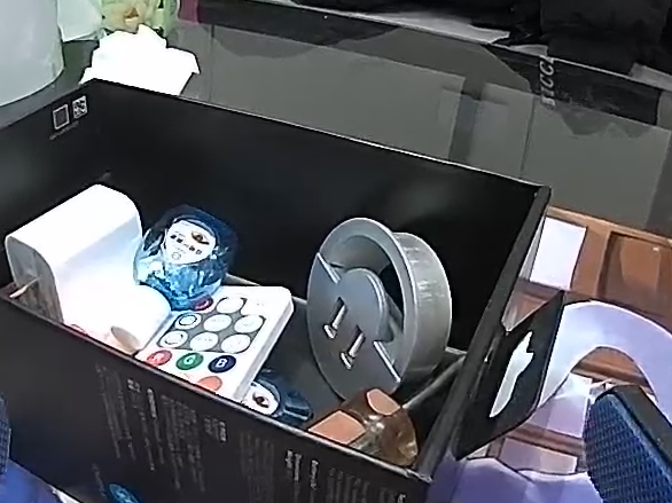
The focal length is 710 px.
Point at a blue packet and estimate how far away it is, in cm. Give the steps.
Position in the image: (192, 257)
Opposite edges: (142, 239), (224, 280)
Apparent span = sqrt((224 - 142)^2 + (280 - 239)^2) = 92 px
Physical span ≈ 3.2 cm
Depth = focal length * physical span / apparent span = 710 * 3.2 / 92 = 24.7 cm
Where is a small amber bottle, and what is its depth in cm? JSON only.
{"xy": [375, 423], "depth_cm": 18.3}
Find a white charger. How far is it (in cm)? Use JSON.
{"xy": [83, 245], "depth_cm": 22.7}
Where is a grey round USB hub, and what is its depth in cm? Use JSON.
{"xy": [381, 291], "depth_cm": 20.9}
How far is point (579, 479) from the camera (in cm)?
19.4
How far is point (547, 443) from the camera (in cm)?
20.7
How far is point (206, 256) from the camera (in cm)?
23.3
